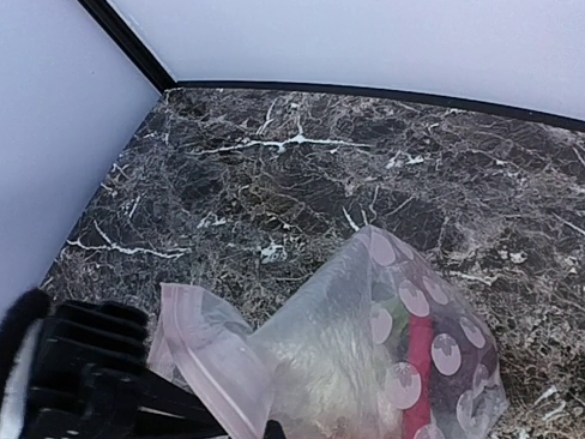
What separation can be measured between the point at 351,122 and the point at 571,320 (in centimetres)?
34.4

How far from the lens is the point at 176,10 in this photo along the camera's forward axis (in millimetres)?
578

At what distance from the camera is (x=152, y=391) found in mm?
158

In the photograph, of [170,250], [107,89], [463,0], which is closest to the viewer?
[463,0]

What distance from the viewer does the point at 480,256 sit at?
1.199 ft

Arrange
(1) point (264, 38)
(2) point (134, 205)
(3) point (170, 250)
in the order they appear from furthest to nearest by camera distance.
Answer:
(2) point (134, 205), (1) point (264, 38), (3) point (170, 250)

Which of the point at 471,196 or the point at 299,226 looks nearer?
the point at 471,196

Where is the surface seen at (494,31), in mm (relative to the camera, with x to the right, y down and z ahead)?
(219, -199, 374)

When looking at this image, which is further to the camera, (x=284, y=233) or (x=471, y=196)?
(x=284, y=233)

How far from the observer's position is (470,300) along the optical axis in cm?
34.9

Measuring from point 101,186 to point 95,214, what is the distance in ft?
0.20

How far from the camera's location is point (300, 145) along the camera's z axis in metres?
0.53

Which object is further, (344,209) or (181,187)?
(181,187)

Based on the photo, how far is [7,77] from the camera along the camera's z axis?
0.53m

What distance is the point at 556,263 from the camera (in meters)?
0.33

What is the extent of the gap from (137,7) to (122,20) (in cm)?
6.6

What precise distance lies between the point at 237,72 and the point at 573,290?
0.59 m

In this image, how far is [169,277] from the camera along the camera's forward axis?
0.50 m

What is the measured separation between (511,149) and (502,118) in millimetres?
46

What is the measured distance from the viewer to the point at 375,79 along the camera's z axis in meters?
0.53

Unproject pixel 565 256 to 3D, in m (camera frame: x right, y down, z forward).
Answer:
(0.258, 0.032, 0.329)

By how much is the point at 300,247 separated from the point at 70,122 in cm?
49.8

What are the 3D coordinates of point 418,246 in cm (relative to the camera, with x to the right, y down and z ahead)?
(12.6, 2.6, 39.5)
